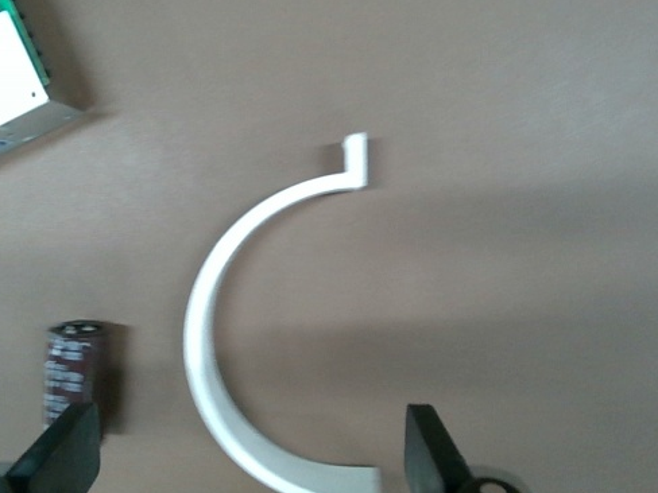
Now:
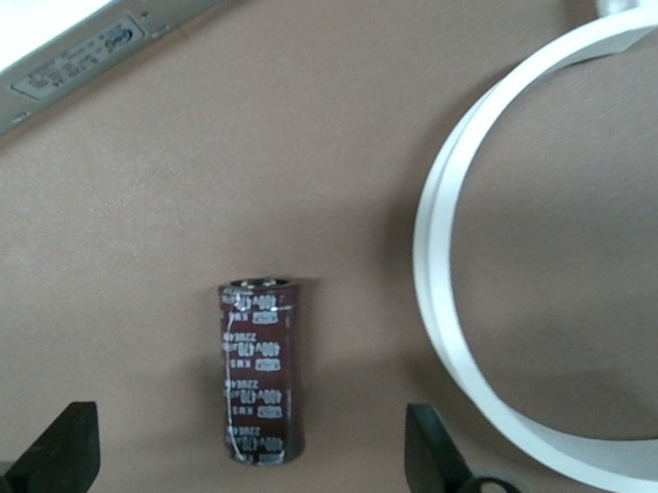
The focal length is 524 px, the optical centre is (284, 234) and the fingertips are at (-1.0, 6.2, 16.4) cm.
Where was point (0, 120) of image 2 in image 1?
out of view
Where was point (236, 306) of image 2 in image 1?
[54, 345]
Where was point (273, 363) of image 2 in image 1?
[77, 386]
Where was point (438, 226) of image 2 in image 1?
[195, 308]
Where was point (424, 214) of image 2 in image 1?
[192, 297]
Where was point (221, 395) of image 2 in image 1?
[42, 403]
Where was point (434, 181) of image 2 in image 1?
[201, 274]
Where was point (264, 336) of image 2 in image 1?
[73, 367]
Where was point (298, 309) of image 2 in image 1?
[107, 349]
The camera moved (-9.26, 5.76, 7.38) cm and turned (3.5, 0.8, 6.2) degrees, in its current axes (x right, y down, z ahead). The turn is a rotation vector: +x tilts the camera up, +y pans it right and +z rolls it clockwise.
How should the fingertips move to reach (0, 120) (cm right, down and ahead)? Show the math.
Match in image 1: out of view, so can't triangulate
Estimated depth ≈ 19.3 cm
Right of the camera ≈ -10.6 cm
Down from the camera ≈ -4.3 cm
From the fingertips = (right, down, depth) - fingertips = (-10.6, -4.3, 19.3) - (-1.0, 6.2, 16.4) = (-9.6, -10.5, 2.9) cm
Between the fingers? no
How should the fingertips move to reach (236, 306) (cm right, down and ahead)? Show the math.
Match in image 1: (54, 345)
Lens distortion: small
With the camera's turn undone = (54, 345) rotated by (-3.5, -0.8, -6.2) degrees = (57, 405)
Disparity in x = 57 - 236 = -179 px
Pixels from centre = 57 - 284 = -227 px
Depth = (focal length × move right - pixels from centre × move ahead) / disparity = (524 × (-9.26) - (-227) × 7.38) / (-179) = (-4852.24 - (-1675.26)) / (-179) = -3176.98 / (-179) = 17.7 cm
Right of the camera = (x - centre x) × depth / focal length = (236 - 284) × 17.7 / 524 = -1.6 cm
Down from the camera = (y - centre y) × depth / focal length = (306 - 234) × 17.7 / 524 = 2.4 cm
From the fingertips = (right, down, depth) - fingertips = (-1.6, 2.4, 17.7) - (-1.0, 6.2, 16.4) = (-0.6, -3.8, 1.3) cm
Between the fingers? no
